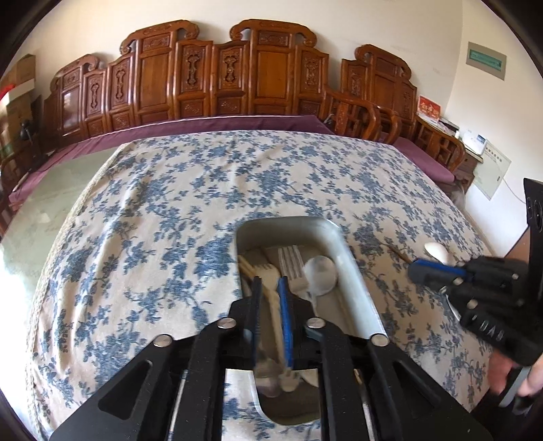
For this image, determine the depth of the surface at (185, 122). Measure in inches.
37.4 in
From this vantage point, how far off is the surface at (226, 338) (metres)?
0.073 m
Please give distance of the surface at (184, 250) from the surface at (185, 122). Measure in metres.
0.981 m
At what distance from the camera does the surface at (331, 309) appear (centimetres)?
22.4 cm
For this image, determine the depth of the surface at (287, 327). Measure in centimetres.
7.9 cm
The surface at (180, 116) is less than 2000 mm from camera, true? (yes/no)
Yes
